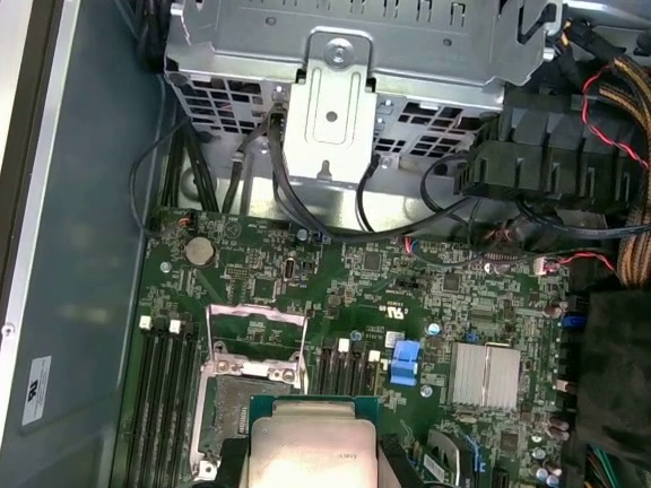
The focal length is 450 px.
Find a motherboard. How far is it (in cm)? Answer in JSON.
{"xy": [453, 343], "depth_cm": 31.2}
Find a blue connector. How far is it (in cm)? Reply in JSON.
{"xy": [404, 364], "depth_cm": 31.2}
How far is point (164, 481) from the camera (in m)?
0.308
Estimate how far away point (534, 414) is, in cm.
31.0
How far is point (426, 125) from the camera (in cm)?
28.2
